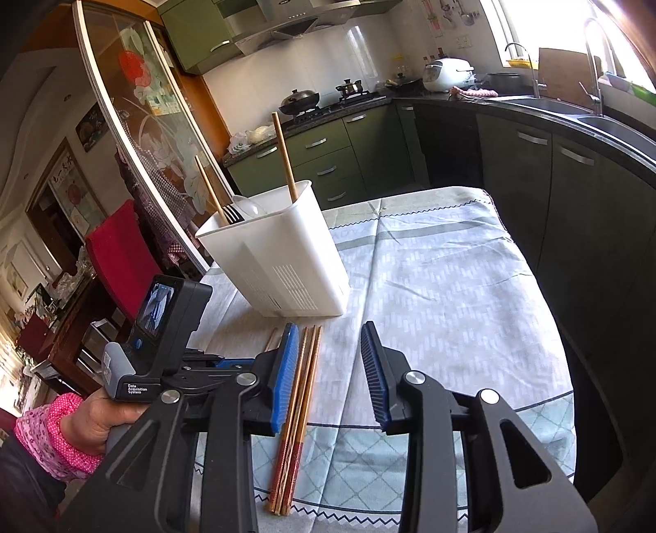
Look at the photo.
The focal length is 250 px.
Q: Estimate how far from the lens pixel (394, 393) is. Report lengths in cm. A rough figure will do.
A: 7 centimetres.
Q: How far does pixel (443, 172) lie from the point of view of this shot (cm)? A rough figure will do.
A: 128 centimetres.
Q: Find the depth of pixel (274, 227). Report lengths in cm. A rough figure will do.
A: 23 centimetres.
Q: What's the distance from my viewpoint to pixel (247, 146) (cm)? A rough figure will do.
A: 168 centimetres.
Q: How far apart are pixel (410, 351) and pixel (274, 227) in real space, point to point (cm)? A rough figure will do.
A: 18 centimetres.
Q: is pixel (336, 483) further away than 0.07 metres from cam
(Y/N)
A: Y.
